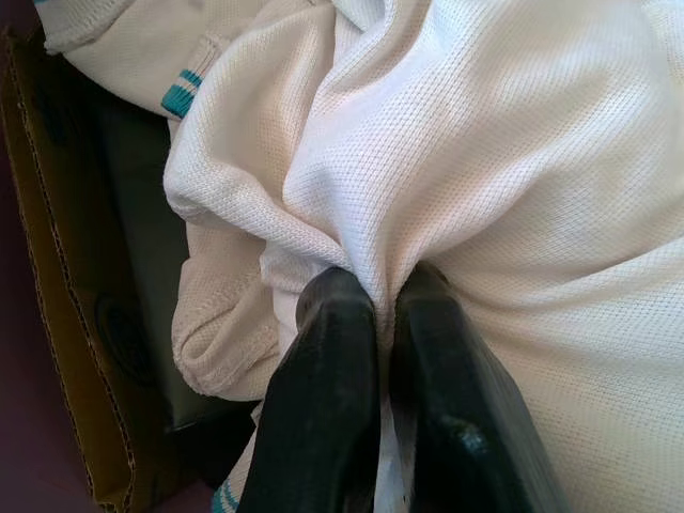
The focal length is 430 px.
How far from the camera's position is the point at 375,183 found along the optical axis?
7.0 centimetres

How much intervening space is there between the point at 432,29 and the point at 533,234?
46 mm

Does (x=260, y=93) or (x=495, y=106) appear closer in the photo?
(x=495, y=106)

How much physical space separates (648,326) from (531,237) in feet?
0.088

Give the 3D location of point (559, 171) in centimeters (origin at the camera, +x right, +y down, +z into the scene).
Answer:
(4.1, -1.5, 8.0)

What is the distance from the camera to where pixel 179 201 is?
0.084m

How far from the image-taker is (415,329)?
0.068 m

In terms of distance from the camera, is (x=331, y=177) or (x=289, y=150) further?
(x=289, y=150)

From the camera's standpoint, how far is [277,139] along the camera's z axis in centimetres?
9.9

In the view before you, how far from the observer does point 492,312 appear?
0.092 m

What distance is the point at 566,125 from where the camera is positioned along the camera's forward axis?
8.1cm

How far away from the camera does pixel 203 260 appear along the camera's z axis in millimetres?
122

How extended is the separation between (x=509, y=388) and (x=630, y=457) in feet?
0.131

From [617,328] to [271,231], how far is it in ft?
0.236

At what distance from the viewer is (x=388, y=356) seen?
0.259ft

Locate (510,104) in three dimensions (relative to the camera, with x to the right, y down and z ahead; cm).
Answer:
(3.1, -2.7, 7.9)

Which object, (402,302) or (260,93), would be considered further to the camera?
(260,93)

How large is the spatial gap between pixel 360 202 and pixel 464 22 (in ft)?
0.145

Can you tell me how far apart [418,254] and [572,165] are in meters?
0.034

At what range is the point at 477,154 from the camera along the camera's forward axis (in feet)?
0.259

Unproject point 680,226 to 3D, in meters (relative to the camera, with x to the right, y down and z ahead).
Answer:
(0.059, -0.005, 0.075)
